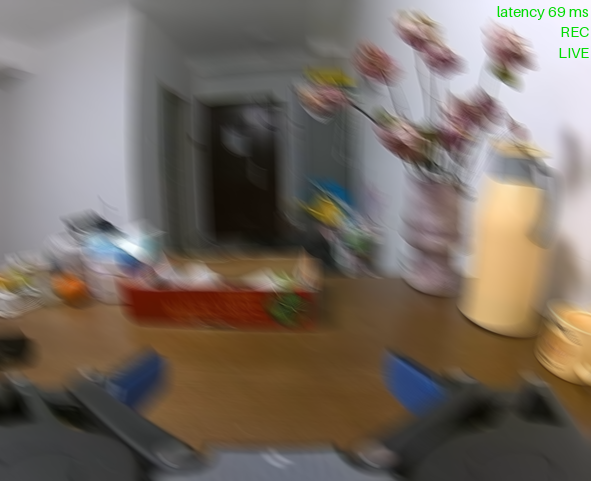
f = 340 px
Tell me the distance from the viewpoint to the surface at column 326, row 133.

3.22 m.

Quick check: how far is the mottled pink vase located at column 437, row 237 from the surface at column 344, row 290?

0.23 m.

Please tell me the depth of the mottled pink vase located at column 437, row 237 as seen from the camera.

0.67 m.

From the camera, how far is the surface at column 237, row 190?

5.07 m.

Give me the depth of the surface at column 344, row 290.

0.73 m.

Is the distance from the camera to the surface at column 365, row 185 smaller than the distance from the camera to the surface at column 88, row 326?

No.

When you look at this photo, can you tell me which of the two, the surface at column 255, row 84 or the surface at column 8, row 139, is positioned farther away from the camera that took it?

The surface at column 255, row 84.

